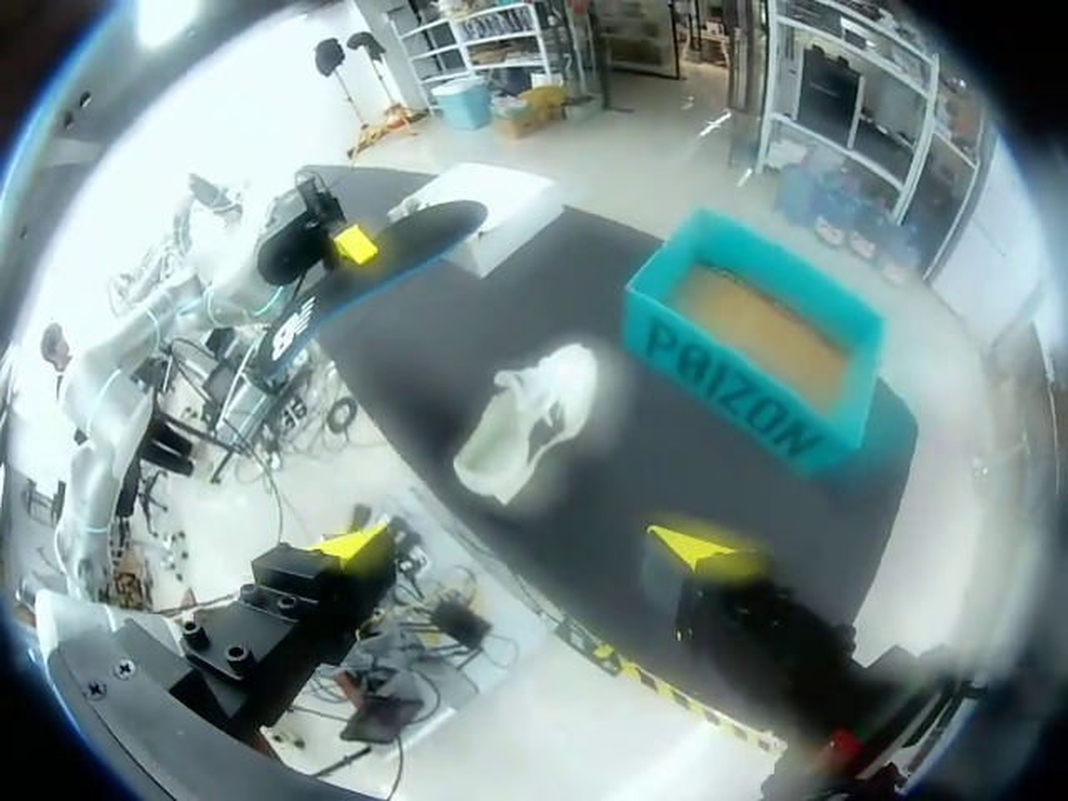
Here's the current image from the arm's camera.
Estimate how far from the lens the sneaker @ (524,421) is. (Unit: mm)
477 millimetres
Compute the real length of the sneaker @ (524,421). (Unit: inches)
10.6 inches
